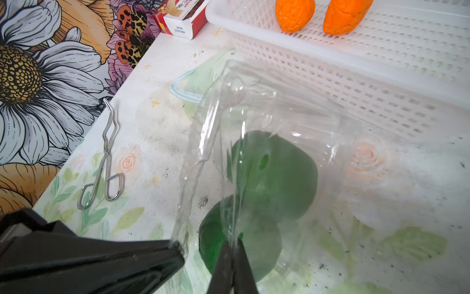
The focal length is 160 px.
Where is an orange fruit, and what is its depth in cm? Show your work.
Pixel: (294, 11)
Opposite edges: (276, 16), (311, 16)
Span in the image = 311 - 276 = 35 px
Physical span: about 5.8 cm
Depth = focal length * physical span / span in the image = 160 * 5.8 / 35 = 26.5 cm
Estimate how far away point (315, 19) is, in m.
0.302
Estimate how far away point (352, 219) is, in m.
0.185
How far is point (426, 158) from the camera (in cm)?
18.5
